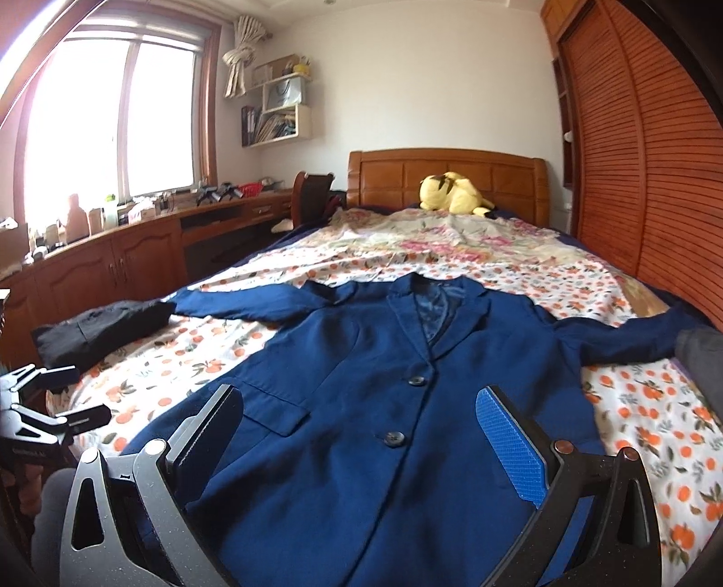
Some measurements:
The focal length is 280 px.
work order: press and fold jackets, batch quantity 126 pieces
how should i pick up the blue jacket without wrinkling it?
lift it gently by both shoulders and keep the fabric smooth as you fold or hang it.
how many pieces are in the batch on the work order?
126 pieces
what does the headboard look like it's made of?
it looks like it's made of brown wood.
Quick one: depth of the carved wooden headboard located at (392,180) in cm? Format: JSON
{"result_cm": 171.9}
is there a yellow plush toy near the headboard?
yes, a yellow plush toy is sitting up by the headboard.
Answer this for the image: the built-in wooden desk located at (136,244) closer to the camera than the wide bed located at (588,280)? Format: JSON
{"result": false}
